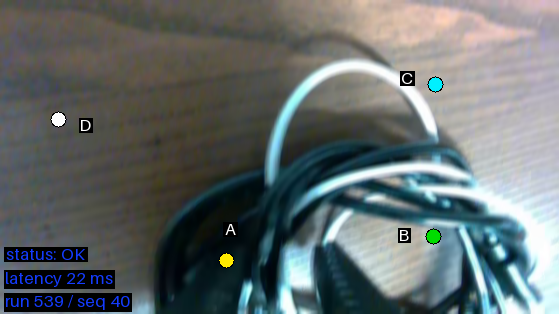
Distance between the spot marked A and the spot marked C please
My estimate is 10.1 cm.

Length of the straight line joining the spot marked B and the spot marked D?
Just about 14.4 cm.

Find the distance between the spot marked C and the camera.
It's roughly 11.1 cm from the lens.

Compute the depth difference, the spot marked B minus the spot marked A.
It's 4.9 cm farther away.

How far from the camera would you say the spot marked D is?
The depth is 7.5 cm.

